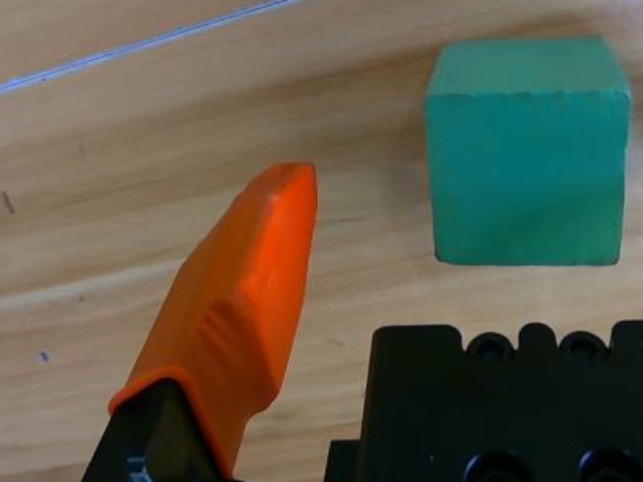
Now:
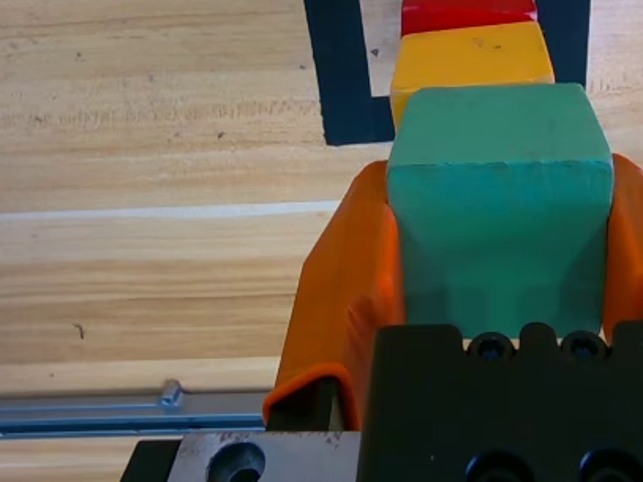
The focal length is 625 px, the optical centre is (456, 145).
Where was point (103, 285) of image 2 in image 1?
out of view
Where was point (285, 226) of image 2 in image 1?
out of view
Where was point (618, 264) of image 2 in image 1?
on the gripper
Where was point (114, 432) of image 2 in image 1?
out of view
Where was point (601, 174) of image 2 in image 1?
moved
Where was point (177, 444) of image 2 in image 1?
on the gripper
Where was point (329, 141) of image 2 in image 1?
out of view
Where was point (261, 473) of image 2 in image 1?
on the gripper
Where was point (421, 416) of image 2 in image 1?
on the gripper
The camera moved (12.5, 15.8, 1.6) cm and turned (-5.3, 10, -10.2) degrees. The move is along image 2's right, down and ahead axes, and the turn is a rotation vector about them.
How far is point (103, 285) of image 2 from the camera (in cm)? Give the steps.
Same point in image 1: out of view, so can't triangulate
Depth ≈ 28.6 cm
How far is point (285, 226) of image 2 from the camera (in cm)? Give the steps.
Same point in image 1: out of view, so can't triangulate
Depth ≈ 26.9 cm
